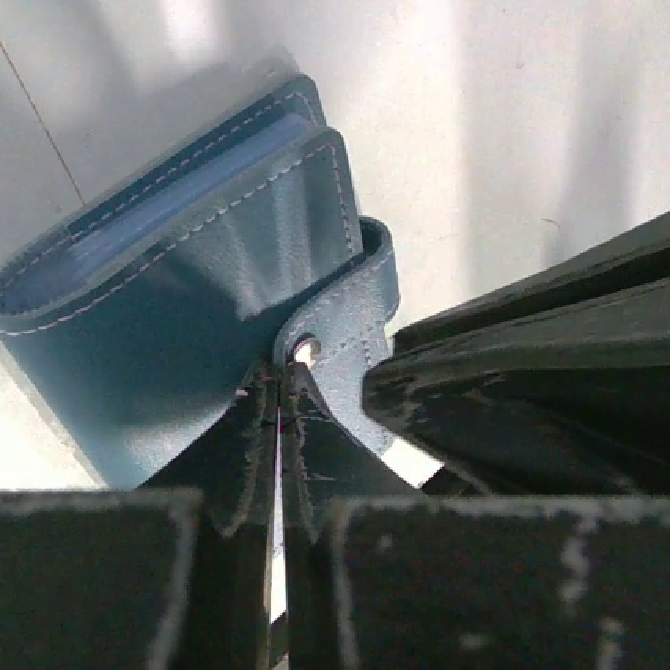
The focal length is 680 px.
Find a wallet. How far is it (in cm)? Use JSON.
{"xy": [216, 269], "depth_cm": 12.7}
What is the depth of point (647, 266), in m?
0.106
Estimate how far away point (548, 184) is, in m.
0.222
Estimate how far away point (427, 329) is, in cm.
13.8
